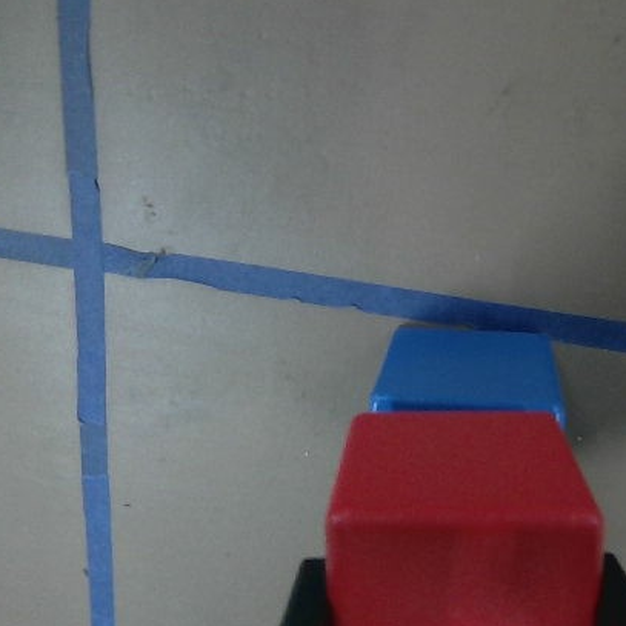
gripper line to the red block located at (466, 517), vertical (wrist cam) (cm; count up as positive)	2.8
